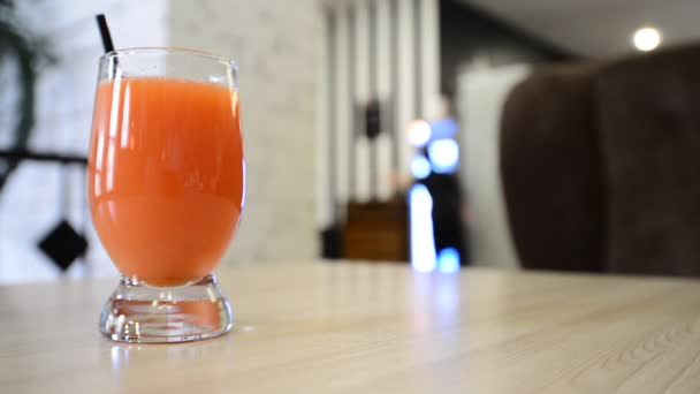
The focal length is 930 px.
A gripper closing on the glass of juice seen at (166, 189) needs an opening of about 8 centimeters.
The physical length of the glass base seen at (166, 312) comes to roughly 6 centimeters.
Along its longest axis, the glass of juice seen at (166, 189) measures 14 centimeters.
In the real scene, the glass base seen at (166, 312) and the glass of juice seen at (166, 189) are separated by 6 centimeters, point to point.
